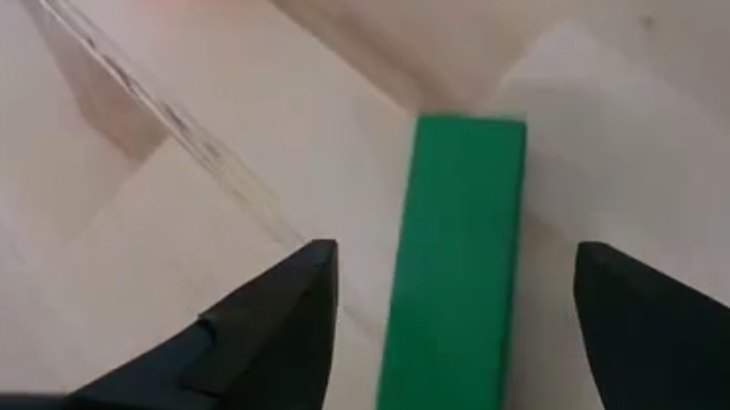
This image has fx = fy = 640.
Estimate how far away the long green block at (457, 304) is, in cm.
12.5
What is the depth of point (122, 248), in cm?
15.6
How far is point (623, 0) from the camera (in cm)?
15.3
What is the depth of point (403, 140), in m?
0.15
